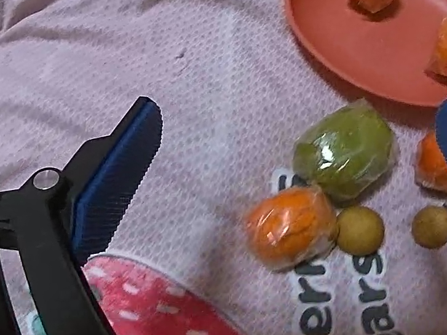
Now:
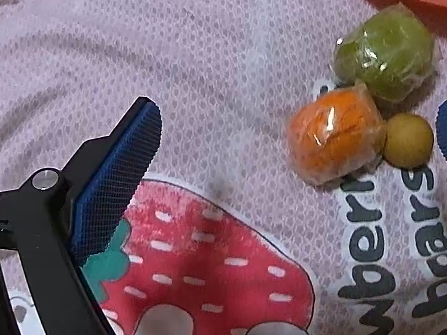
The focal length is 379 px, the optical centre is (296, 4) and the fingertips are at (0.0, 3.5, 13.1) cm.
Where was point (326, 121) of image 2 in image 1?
[280, 222]
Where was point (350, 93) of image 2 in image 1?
[304, 194]
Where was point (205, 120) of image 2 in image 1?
[168, 205]
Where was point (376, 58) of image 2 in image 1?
[333, 160]
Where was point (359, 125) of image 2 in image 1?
[312, 226]
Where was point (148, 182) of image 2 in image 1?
[116, 259]
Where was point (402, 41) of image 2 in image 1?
[360, 144]
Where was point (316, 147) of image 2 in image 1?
[270, 244]
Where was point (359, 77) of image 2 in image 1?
[315, 178]
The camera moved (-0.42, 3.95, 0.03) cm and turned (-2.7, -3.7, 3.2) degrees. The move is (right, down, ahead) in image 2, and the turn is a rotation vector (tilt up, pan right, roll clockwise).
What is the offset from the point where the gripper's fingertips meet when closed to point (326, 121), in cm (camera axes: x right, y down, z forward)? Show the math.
In image 1: (280, 222)
Lens distortion: too large to triangulate
Depth by eye ≈ 14.6 cm
Right of the camera ≈ 1.2 cm
Down from the camera ≈ 4.7 cm
From the fingertips = (right, down, depth) − fingertips = (1.2, 4.7, 14.6) − (0.0, 3.5, 13.1) = (1.2, 1.2, 1.5) cm
Is that point where the fingertips would close? maybe
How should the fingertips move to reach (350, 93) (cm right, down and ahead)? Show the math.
In image 1: (304, 194)
Lens distortion: too large to triangulate
Depth by eye ≈ 15.7 cm
Right of the camera = (x − centre x) × depth ÷ focal length = (350 − 296) × 15.7 ÷ 379 = 2.2 cm
Down from the camera = (y − centre y) × depth ÷ focal length = (93 − 4) × 15.7 ÷ 379 = 3.7 cm
From the fingertips = (right, down, depth) − fingertips = (2.2, 3.7, 15.7) − (0.0, 3.5, 13.1) = (2.2, 0.2, 2.6) cm
Is that point where the fingertips would close? no
